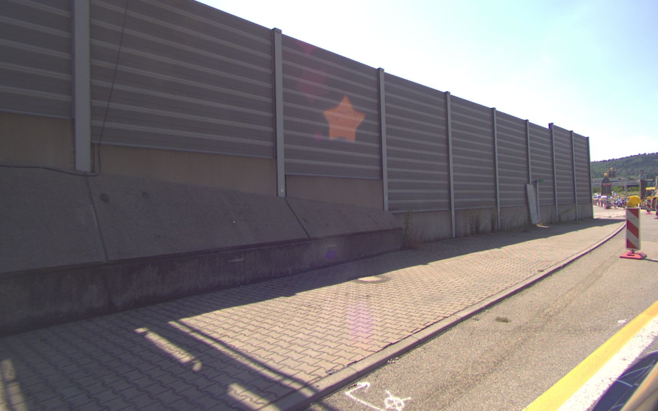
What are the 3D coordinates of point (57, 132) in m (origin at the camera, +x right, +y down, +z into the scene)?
(-4.20, -1.09, 5.78)

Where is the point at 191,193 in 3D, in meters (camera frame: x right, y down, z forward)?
(-2.54, -0.21, 7.01)

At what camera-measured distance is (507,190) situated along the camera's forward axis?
702 inches

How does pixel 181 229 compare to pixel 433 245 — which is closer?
pixel 181 229

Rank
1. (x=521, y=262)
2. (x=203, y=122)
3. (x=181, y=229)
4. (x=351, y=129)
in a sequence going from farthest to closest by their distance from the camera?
(x=351, y=129)
(x=521, y=262)
(x=203, y=122)
(x=181, y=229)

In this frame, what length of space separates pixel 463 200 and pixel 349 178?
6.51m

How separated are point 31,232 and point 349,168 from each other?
7427mm

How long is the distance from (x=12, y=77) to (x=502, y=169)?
57.2 feet

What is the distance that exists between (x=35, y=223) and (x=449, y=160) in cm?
1275

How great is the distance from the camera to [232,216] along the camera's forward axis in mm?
7216

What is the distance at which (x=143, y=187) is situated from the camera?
254 inches

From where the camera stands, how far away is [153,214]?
20.1ft

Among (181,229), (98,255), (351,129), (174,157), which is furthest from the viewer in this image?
(351,129)

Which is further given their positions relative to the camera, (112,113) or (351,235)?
(351,235)

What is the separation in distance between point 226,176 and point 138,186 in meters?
1.81

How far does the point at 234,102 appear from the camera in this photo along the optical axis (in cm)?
811

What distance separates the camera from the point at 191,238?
6.21m

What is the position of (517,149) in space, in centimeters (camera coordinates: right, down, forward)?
(924, -264, 1878)

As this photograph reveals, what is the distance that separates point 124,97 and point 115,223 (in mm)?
2340

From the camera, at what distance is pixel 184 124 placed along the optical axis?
7.30m

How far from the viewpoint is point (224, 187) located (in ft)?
25.3

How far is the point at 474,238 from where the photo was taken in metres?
13.7

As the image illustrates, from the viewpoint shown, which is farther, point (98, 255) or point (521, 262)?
point (521, 262)
